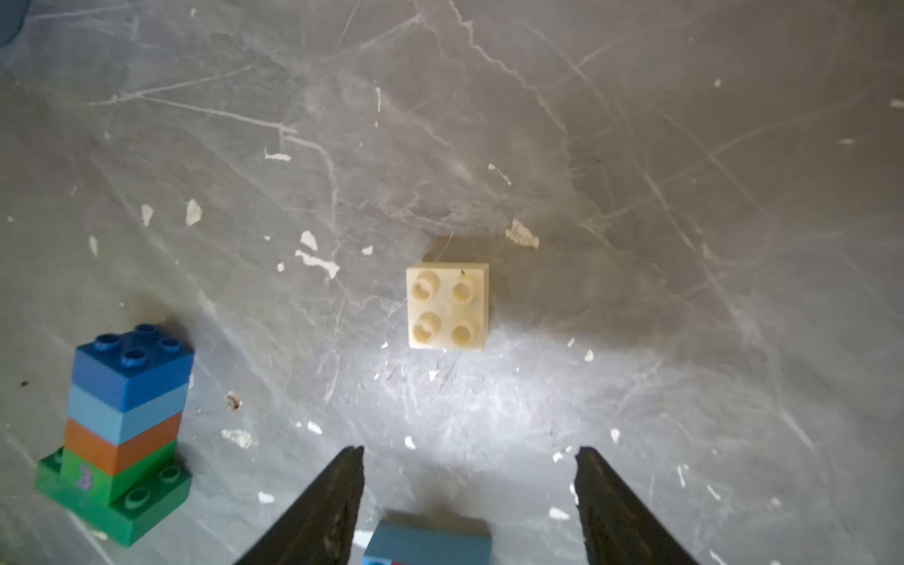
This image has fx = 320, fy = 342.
Along where the gripper points, the separation between its tips and the white square brick is 49 millimeters.
Aiming the tool tip at the white square brick without moving forward requires 6 millimeters left and 22 millimeters up.
